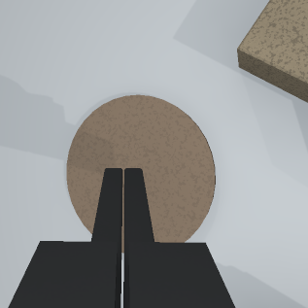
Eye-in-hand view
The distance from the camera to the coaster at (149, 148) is 15.2 centimetres.
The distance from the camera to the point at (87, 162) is 16.3 centimetres.
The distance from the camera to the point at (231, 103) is 14.2 centimetres.
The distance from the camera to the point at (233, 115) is 14.2 centimetres.
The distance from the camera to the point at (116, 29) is 16.0 centimetres.
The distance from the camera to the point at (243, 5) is 13.9 centimetres.
